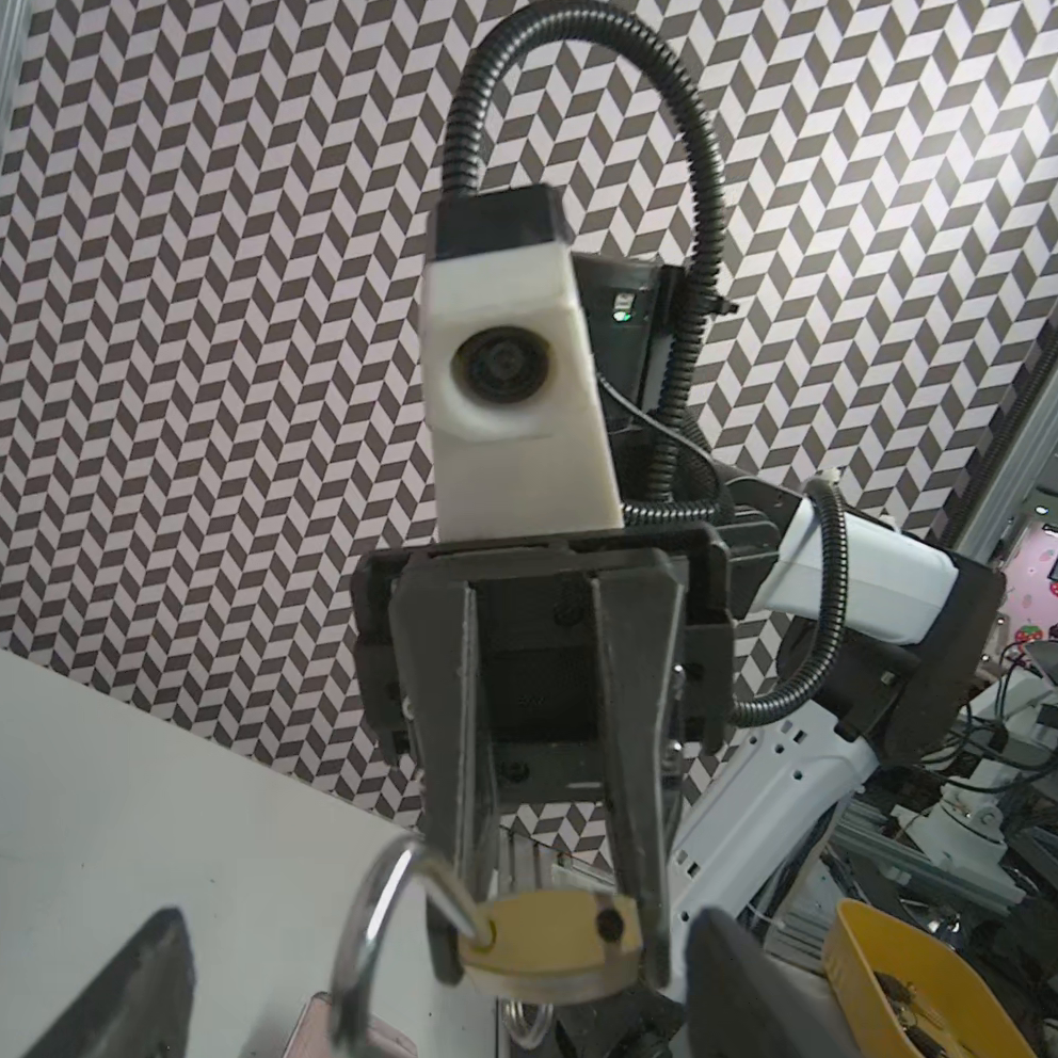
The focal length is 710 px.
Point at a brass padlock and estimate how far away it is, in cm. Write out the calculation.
Location: (565, 934)
Edges: (459, 946), (641, 946)
Apparent span = 641 - 459 = 182 px
Actual span ≈ 3.0 cm
Distance from the camera = focal length * actual span / apparent span = 710 * 3.0 / 182 = 11.7 cm
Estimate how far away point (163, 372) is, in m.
0.72
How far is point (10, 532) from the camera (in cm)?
77.0
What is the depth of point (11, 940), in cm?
46.3
